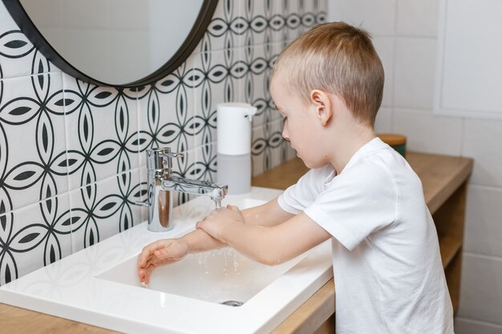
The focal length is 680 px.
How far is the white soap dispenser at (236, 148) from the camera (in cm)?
160.4
